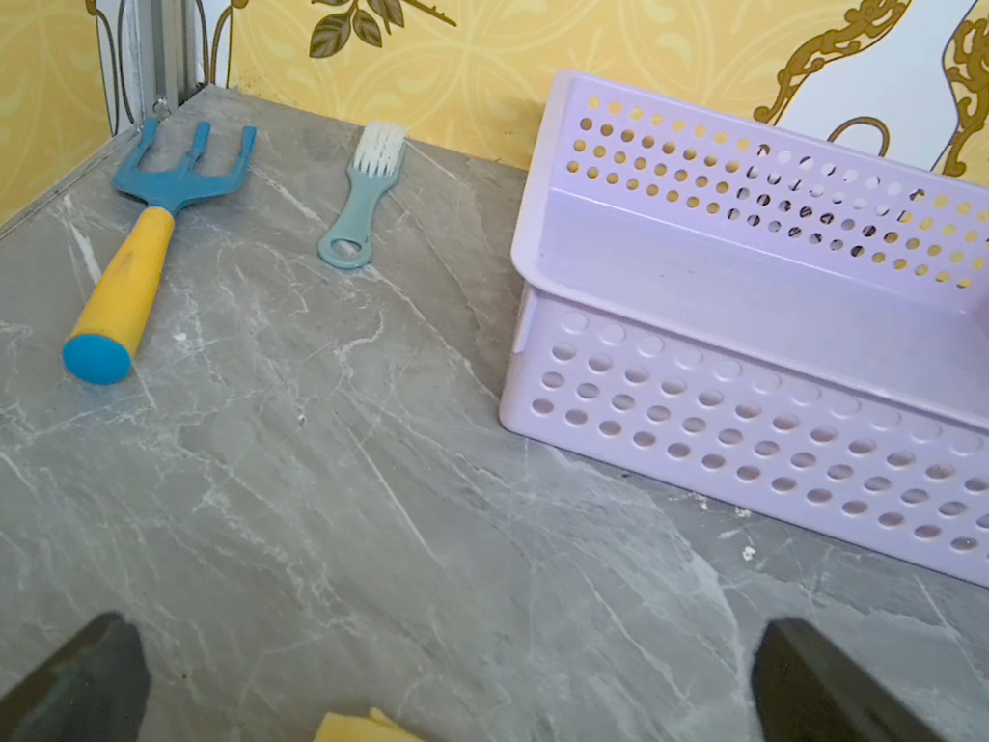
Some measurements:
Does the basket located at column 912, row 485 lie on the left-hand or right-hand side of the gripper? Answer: Right
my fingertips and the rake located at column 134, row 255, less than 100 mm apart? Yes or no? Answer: No
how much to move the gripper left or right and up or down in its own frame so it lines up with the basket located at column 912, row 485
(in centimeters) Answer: 18.5 cm to the right, 9.2 cm down
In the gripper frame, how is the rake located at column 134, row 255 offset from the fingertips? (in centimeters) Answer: 14.4 cm to the left, 3.7 cm down, 21.7 cm forward
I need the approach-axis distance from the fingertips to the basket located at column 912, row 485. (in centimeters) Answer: 13.1 cm
